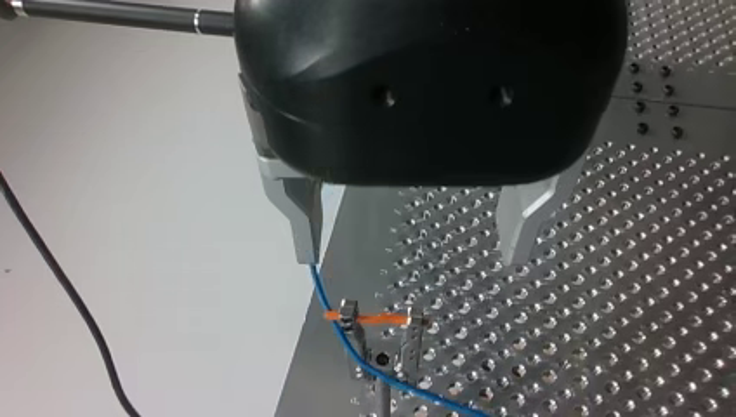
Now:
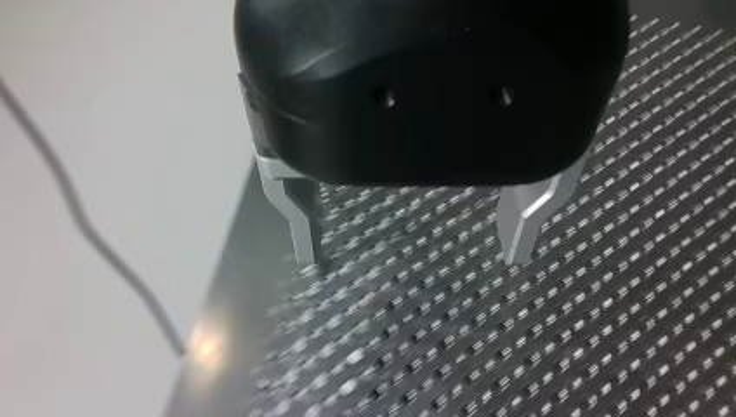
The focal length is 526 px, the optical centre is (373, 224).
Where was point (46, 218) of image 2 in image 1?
[83, 382]
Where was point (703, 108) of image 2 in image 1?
out of view
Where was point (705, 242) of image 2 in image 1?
out of view
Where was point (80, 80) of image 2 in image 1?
[134, 231]
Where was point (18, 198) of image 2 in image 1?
[56, 360]
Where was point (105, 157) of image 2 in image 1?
[152, 312]
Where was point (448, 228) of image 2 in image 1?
[534, 394]
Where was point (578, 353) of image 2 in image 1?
out of view
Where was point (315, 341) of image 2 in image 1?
out of view
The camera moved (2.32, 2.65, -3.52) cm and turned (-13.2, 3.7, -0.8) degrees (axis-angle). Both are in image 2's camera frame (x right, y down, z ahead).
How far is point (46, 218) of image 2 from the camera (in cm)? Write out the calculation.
In image 1: (83, 382)
Lens distortion: small
Without the rotation = (83, 382) rotated by (13.2, -3.7, 0.8) degrees = (49, 256)
Shift in y = 256 − 218 = 38 px
Pixels from centre = 256 − 224 = 32 px
Depth = (focal length × move down − pixels from centre × move ahead) / shift = (526 × 2.65 − 32 × (-3.52)) / 38 = (1393.9 − (-112.64)) / 38 = 1506.54 / 38 = 39.6 cm
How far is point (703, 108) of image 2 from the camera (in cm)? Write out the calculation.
In image 1: out of view, so can't triangulate
Estimated depth ≈ 45.6 cm
